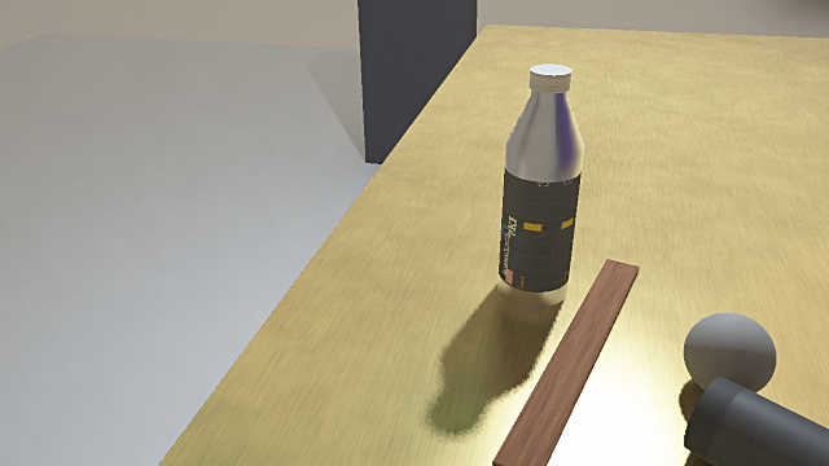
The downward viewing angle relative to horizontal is 29 degrees.
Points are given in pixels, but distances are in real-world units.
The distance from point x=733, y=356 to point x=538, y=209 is 167 millimeters.
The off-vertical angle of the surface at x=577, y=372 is 90 degrees.
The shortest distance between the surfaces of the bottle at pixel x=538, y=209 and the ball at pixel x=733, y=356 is 110 millimeters.
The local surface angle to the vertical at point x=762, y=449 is 34 degrees.
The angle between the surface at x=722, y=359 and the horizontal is 63 degrees.
